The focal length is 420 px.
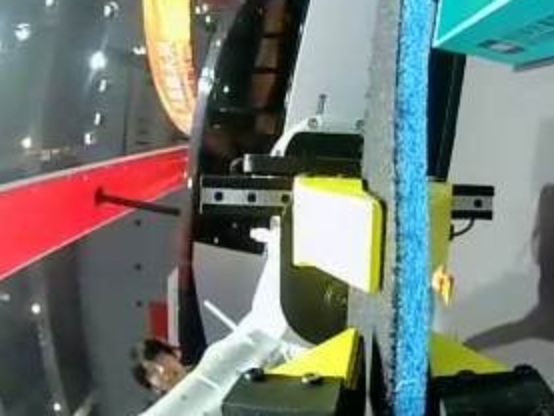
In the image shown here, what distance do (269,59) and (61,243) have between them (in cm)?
489.7

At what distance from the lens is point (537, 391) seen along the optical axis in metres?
0.07

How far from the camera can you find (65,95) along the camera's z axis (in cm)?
552.3

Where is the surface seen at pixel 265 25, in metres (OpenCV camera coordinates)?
(-0.117, -1.121, 2.471)

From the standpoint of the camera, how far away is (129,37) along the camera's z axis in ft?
20.48

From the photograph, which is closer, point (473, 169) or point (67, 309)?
point (473, 169)

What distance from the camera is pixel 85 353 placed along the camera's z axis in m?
6.70

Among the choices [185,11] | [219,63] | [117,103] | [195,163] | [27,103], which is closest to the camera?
[219,63]

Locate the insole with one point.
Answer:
[399, 21]

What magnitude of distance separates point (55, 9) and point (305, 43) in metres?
4.47

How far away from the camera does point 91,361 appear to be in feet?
22.42

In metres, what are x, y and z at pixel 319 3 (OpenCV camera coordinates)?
(0.206, -1.240, 2.363)

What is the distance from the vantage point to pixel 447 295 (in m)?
0.77

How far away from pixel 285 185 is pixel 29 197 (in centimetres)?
618.1

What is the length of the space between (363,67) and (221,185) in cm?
243.9

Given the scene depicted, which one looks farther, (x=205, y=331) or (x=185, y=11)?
(x=185, y=11)

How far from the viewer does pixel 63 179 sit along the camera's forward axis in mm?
5736

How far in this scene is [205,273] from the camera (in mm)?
2886
